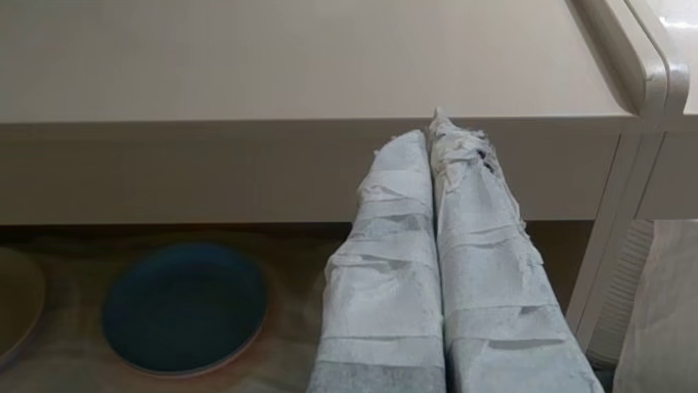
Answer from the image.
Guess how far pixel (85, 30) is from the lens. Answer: About 476 mm.
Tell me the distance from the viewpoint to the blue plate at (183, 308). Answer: About 775 mm.
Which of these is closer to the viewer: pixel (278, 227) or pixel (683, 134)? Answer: Pixel (683, 134).
